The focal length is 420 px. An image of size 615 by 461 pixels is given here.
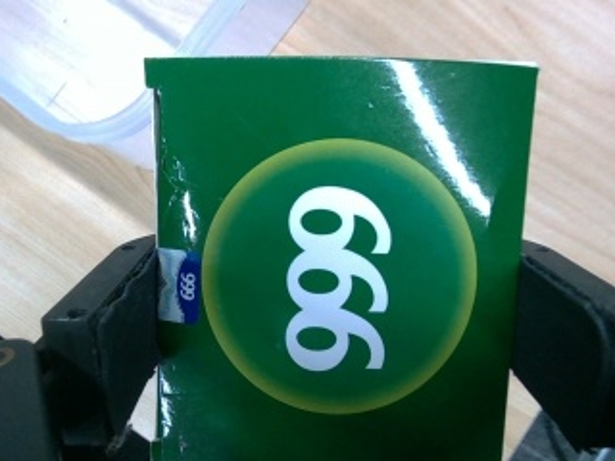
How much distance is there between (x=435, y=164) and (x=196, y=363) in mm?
62

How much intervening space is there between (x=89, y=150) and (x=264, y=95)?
0.221 metres

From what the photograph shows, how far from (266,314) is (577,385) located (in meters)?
0.056

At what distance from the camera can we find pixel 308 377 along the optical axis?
86mm

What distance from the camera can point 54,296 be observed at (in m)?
0.249

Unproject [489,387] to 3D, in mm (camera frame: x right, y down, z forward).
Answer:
(37, 32, 87)

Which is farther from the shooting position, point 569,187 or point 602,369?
point 569,187

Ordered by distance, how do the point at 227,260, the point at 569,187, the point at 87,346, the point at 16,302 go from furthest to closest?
the point at 569,187 > the point at 16,302 > the point at 227,260 > the point at 87,346

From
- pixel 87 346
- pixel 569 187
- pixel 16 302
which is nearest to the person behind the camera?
pixel 87 346

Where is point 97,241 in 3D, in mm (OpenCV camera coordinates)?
(-131, 7, 253)

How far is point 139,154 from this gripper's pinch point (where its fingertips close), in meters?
0.190

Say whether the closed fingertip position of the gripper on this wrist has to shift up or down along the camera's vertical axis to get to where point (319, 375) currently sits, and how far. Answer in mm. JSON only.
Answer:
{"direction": "down", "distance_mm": 21}

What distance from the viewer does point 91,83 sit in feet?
0.845

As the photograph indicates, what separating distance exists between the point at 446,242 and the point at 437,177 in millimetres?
13

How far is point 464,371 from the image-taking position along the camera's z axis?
0.284 ft

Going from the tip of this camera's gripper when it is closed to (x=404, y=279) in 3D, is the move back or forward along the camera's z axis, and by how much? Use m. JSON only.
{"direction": "back", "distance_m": 0.029}

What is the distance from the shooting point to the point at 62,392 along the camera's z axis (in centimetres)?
6.4

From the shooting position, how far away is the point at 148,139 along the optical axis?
0.258 m

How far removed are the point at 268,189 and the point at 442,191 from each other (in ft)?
0.111

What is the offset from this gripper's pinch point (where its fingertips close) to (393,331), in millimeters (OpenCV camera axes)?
(13, 12, -28)

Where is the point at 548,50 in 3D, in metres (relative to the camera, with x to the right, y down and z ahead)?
(0.158, -0.118, 0.280)

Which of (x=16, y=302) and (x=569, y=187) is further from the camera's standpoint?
(x=569, y=187)

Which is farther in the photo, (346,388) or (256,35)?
(256,35)

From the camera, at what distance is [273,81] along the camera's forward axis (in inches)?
3.08

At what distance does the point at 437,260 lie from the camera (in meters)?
0.083

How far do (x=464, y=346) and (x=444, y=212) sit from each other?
0.092 feet

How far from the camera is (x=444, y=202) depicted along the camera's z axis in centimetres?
8.2
